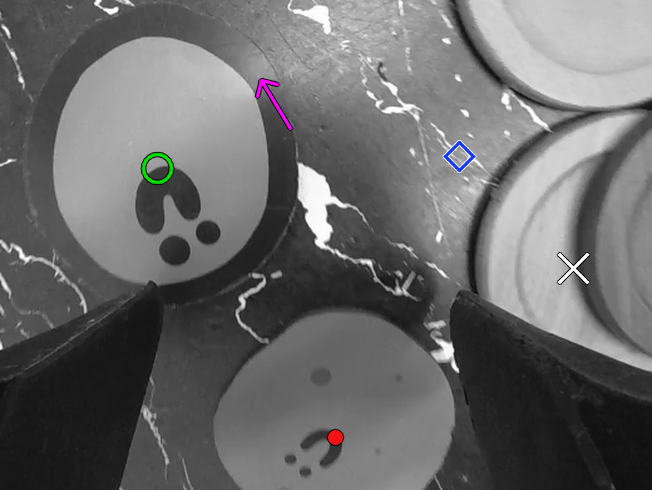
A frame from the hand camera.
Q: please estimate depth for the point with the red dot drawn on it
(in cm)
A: About 17.4 cm from the camera.
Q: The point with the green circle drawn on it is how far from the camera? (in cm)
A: It's roughly 14.8 cm from the lens.
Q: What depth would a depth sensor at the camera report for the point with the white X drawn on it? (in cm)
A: I'd estimate 15.8 cm.
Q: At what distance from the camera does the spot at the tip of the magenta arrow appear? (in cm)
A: It's 14.4 cm away.
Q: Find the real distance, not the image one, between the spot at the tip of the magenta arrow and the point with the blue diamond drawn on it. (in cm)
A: Just about 6.5 cm.
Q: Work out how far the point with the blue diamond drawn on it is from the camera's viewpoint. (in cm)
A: Close to 15.4 cm.
